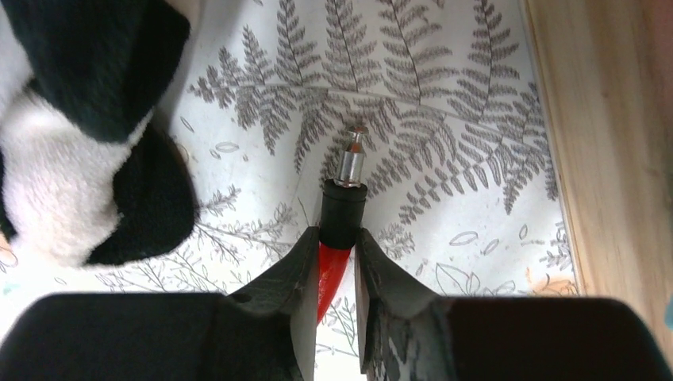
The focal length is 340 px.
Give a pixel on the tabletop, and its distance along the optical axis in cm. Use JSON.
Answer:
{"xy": [445, 72], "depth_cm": 13.0}

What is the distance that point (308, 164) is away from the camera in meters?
0.143

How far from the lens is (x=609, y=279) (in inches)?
5.10

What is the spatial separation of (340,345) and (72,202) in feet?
0.429

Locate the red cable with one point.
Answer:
(331, 273)

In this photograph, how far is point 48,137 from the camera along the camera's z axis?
10.3 centimetres

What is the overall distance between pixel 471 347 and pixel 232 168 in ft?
0.421

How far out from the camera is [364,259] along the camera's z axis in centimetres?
10.7

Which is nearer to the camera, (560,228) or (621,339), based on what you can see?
(621,339)

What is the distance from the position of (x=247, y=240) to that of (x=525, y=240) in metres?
0.125

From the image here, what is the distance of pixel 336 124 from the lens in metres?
0.137

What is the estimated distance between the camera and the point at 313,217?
0.494 ft

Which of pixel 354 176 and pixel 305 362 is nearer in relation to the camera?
pixel 305 362

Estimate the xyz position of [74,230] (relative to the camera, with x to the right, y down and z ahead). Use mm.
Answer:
(-81, 11, 104)

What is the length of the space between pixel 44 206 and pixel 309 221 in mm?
90

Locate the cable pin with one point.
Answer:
[350, 163]

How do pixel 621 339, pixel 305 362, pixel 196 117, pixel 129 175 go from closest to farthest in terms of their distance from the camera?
pixel 621 339, pixel 305 362, pixel 129 175, pixel 196 117

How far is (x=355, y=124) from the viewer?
13.7 cm

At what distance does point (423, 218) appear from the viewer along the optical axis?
0.150m

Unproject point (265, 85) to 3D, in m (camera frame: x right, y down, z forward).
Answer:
(-0.029, -0.042, 0.133)
